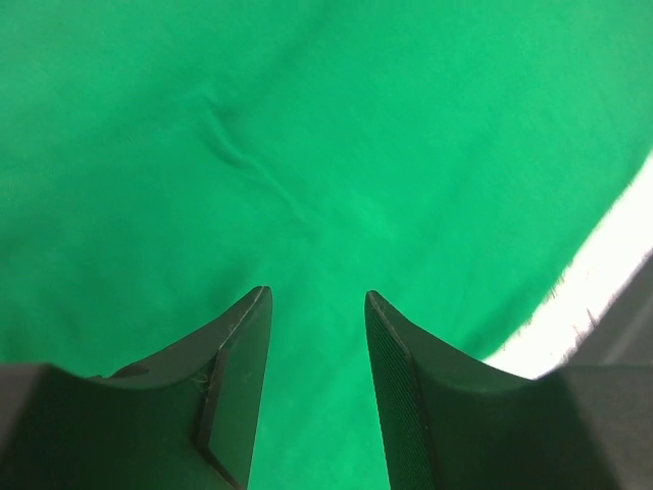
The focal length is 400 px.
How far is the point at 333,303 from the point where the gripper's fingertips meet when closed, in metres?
0.080

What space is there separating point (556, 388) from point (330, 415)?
228mm

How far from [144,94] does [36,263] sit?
84 mm

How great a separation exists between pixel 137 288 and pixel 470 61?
0.711ft

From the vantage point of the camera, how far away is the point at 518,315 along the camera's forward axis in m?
0.295

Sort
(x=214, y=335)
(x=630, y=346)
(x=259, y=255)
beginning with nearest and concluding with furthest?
(x=214, y=335) < (x=259, y=255) < (x=630, y=346)

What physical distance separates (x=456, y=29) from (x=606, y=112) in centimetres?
14.6

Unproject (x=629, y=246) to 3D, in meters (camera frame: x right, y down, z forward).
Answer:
(0.261, -0.002, 0.332)

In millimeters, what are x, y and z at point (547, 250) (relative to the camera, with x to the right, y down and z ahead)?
(168, 1, 291)

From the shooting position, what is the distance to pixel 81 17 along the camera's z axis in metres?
0.152

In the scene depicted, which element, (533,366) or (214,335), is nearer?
(214,335)

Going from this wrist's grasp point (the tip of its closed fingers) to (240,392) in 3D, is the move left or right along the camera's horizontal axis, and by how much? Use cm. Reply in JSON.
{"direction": "left", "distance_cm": 1.8}

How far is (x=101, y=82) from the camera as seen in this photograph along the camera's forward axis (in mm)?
160

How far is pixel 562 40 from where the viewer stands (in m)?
0.251

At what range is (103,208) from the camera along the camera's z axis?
170 millimetres

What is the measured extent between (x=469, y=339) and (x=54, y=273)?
0.250 m

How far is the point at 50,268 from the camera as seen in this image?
16.7cm

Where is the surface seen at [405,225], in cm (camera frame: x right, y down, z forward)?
(5.1, -1.4, 23.6)

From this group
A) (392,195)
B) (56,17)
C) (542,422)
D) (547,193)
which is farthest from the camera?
(547,193)

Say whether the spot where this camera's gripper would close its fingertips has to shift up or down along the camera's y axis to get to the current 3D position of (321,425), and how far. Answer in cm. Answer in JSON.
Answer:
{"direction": "down", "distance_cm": 8.9}

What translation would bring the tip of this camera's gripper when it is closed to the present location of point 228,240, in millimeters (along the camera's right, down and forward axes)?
(-43, -22, 46)

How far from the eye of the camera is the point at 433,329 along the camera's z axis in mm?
263

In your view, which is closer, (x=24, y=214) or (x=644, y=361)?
(x=24, y=214)

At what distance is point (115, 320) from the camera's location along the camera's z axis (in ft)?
0.597

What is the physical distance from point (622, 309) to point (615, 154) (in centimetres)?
14.3

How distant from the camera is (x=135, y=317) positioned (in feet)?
0.608
